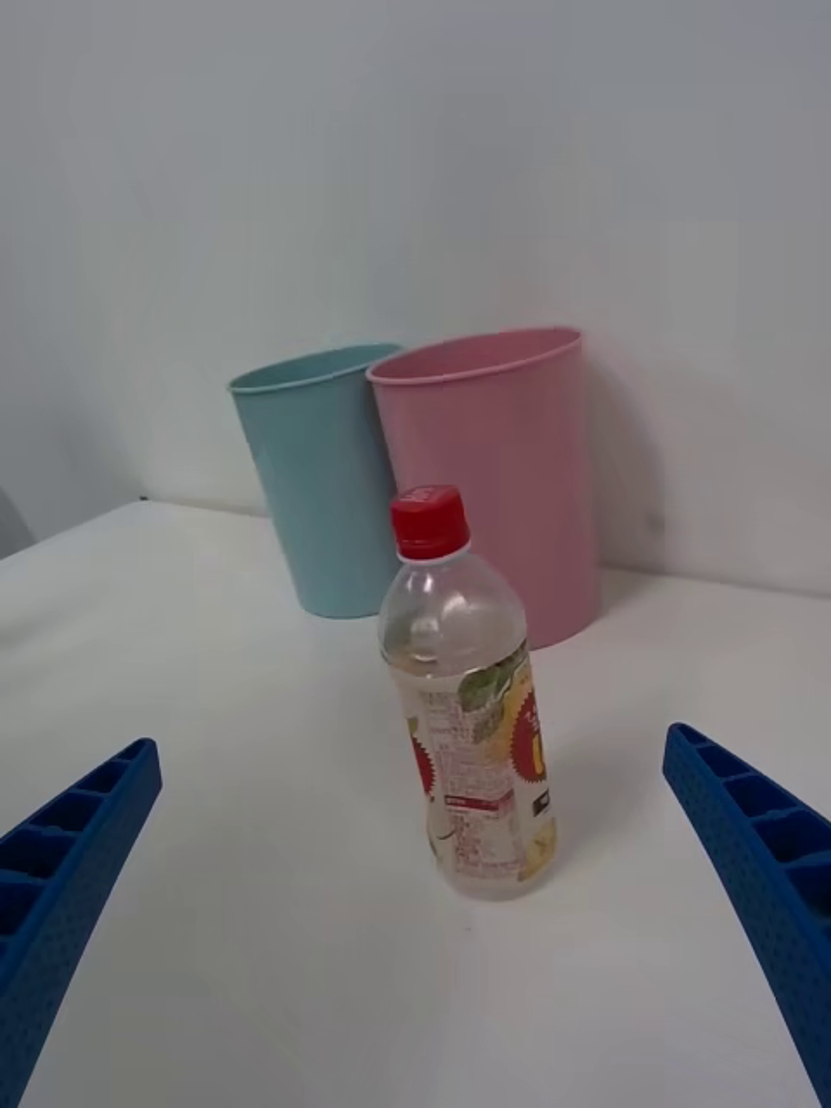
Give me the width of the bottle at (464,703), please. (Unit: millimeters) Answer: That'd be about 61mm.
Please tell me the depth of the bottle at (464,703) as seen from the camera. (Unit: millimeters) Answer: Close to 293mm.
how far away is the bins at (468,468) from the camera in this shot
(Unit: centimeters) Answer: Its depth is about 47.6cm.
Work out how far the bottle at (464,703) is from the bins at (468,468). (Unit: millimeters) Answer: ~222mm
